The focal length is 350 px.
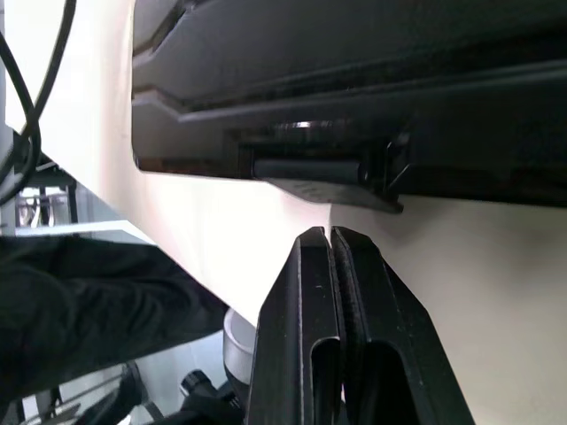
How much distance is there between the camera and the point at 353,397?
6.1 cm

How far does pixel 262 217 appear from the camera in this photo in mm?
136

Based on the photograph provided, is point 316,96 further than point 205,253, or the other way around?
point 205,253

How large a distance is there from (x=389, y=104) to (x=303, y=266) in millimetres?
35

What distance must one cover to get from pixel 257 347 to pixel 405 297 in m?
0.03

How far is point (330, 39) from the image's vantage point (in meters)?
0.07

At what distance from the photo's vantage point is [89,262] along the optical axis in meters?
0.81

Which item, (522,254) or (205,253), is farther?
(205,253)

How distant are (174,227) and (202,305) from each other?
67.6cm

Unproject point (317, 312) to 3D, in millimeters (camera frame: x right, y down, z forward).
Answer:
(7, 18, 62)

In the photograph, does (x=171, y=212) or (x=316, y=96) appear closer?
(x=316, y=96)

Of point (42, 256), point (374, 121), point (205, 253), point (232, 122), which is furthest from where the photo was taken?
point (42, 256)

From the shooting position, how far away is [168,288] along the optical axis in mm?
806

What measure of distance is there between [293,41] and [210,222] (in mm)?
108

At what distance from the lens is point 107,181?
0.811 ft

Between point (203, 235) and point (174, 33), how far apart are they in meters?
0.10

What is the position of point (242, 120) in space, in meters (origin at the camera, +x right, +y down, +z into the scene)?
(-0.008, -0.021, 0.079)

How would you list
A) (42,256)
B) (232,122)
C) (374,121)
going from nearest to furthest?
(374,121)
(232,122)
(42,256)

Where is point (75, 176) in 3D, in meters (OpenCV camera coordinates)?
(-0.170, -0.030, 0.288)

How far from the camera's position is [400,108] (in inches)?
2.38

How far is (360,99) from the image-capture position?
2.44 inches

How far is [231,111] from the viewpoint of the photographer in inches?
3.20
